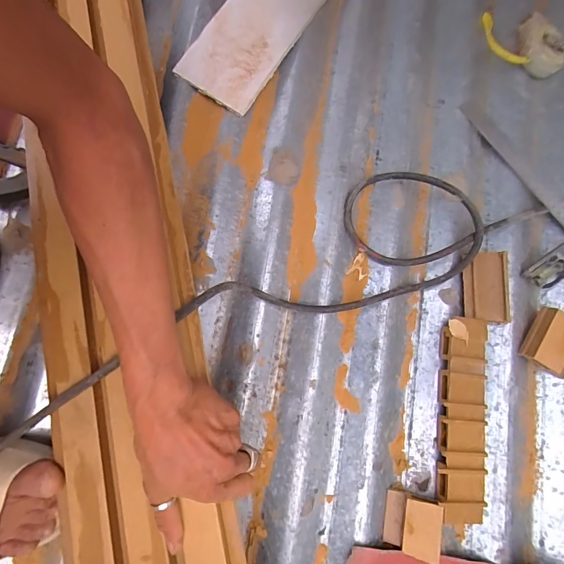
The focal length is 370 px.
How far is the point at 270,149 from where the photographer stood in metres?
0.471

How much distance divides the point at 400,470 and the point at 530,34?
573 millimetres

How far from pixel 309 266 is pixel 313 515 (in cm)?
27.8

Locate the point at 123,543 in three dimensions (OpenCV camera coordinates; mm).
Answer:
(-141, 231, 331)

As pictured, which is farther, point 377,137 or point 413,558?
point 377,137

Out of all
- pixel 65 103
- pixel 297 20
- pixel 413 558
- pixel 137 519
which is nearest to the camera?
pixel 65 103

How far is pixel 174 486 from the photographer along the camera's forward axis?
311 millimetres

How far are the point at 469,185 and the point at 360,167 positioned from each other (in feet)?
0.478

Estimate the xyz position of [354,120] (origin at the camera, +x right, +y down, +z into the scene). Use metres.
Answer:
(0.096, -0.214, 0.477)

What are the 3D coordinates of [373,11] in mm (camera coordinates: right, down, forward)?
(121, -356, 468)

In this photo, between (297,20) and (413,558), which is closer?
(413,558)

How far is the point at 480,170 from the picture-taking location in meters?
0.484

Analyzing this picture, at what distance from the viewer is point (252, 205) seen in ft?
1.538

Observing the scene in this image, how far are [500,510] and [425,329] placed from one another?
20.6 centimetres

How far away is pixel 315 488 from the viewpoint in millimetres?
412

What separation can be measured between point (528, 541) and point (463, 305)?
26.5cm

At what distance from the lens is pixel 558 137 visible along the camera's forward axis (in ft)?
1.602

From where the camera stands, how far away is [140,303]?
0.271 metres

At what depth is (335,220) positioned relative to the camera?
45.4cm

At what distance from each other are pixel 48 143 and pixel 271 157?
286mm

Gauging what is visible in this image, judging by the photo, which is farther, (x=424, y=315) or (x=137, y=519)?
(x=424, y=315)

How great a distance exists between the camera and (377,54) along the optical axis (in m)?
0.486

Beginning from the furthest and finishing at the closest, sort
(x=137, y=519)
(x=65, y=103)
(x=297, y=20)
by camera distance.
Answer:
1. (x=297, y=20)
2. (x=137, y=519)
3. (x=65, y=103)
